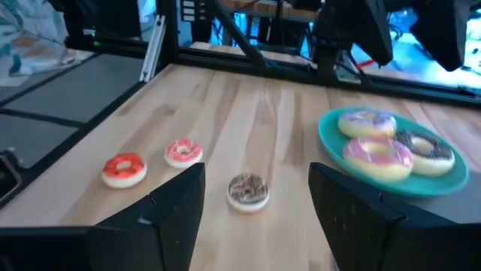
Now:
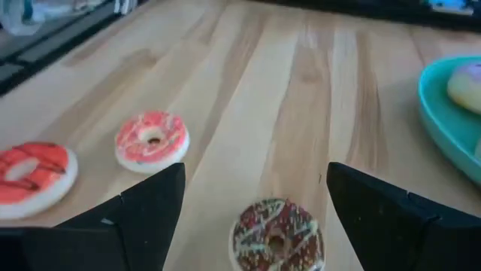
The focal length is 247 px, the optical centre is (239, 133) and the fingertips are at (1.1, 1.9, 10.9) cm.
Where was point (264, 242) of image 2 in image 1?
[242, 189]
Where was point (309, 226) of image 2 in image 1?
[261, 182]
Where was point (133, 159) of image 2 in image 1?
[176, 160]
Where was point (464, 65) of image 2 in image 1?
[344, 113]
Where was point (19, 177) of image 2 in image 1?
[123, 168]
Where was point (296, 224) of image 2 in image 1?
[256, 182]
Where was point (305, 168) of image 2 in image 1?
[262, 166]
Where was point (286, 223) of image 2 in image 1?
[251, 182]
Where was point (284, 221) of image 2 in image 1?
[250, 181]
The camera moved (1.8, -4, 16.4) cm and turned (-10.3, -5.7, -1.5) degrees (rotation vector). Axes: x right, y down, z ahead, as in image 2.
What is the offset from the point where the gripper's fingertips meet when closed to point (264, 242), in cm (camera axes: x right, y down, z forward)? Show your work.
Match in image 1: (242, 189)
Lens distortion: small
With the camera's turn undone = (242, 189) rotated by (10.3, 5.7, 1.5) degrees = (266, 144)
Disparity in y = 144 − 242 = -98 px
Pixels from centre = 144 − 133 = 11 px
Depth = (focal length × move down − pixels from centre × move ahead) / disparity = (247 × (-4) − 11 × 16.4) / (-98) = (-988 − 180.4) / (-98) = -1168.4 / (-98) = 11.9 cm
Right of the camera = (x − centre x) × depth / focal length = (264 − 239) × 11.9 / 247 = 1.2 cm
Down from the camera = (y − centre y) × depth / focal length = (242 − 133) × 11.9 / 247 = 5.3 cm
From the fingertips = (right, down, depth) − fingertips = (1.2, 5.3, 11.9) − (1.1, 1.9, 10.9) = (0.1, 3.4, 1.0) cm
Between the fingers? no
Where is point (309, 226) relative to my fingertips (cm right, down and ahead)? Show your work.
Match in image 1: (261, 182)
Lens distortion: small
With the camera's turn undone = (261, 182) rotated by (10.3, 5.7, 1.5) degrees = (285, 138)
Disparity in y = 138 − 226 = -88 px
Pixels from centre = 138 − 133 = 5 px
Depth = (focal length × move down − pixels from centre × move ahead) / disparity = (247 × (-4) − 5 × 16.4) / (-88) = (-988 − 82) / (-88) = -1070 / (-88) = 12.2 cm
Right of the camera = (x − centre x) × depth / focal length = (309 − 239) × 12.2 / 247 = 3.5 cm
Down from the camera = (y − centre y) × depth / focal length = (226 − 133) × 12.2 / 247 = 4.6 cm
From the fingertips = (right, down, depth) − fingertips = (3.5, 4.6, 12.2) − (1.1, 1.9, 10.9) = (2.4, 2.7, 1.3) cm
Between the fingers? no
